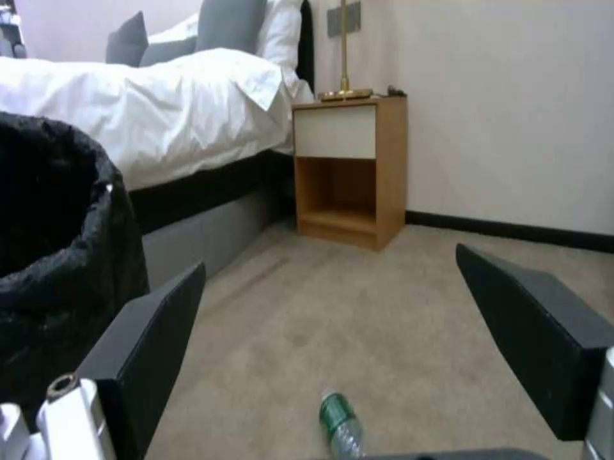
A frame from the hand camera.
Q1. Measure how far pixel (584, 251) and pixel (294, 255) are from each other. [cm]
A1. About 104.0 cm, straight-line.

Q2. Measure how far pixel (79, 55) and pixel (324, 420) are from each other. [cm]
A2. About 313.3 cm, straight-line.

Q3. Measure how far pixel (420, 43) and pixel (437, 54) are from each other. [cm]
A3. About 7.8 cm, straight-line.

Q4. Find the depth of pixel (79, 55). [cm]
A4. Depth: 261.4 cm.

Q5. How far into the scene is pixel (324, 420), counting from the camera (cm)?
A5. It's 53.5 cm away.

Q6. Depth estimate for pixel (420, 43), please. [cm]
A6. The depth is 129.0 cm.

